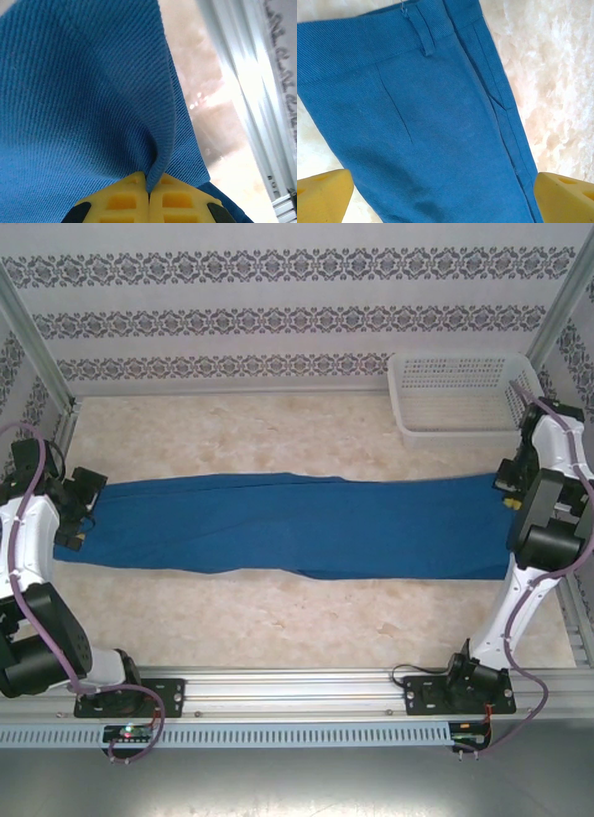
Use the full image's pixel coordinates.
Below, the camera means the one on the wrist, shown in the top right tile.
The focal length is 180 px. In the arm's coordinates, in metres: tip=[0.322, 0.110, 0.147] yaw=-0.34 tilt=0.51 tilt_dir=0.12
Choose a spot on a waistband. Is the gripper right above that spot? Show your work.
Waistband: pixel (357, 41)
Spot straight below the gripper: (395, 122)
Offset right in the image ≈ -0.029 m
Offset up in the image ≈ 0.081 m
Image right, in the arm's axes = (cos(yaw), sin(yaw)) = (cos(-0.34), sin(-0.34)) = (0.943, -0.333)
Image up, in the arm's axes = (-sin(yaw), cos(yaw)) = (0.333, 0.943)
Move = offset right * image right + offset up * image up = -0.029 * (0.943, -0.333) + 0.081 * (0.333, 0.943) = (0.000, 0.086) m
New position = tip + move = (0.322, 0.110) + (0.000, 0.086) = (0.322, 0.196) m
Distance to move = sqrt(0.000^2 + 0.086^2) = 0.086 m
Lined up (within 0.02 m)? 0.086 >= 0.02, so no
